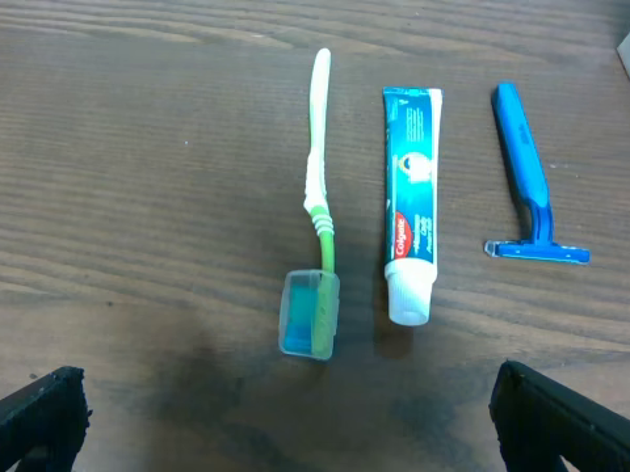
The up/down offset of the blue razor at column 526, row 171 from the tool axis, in the gripper's own frame, is 1.0 cm up.
To be in line with the blue razor at column 526, row 171, the fingertips should slide 12.1 cm right.
Relative to the end effector, the toothbrush at column 315, row 197 falls on the right.
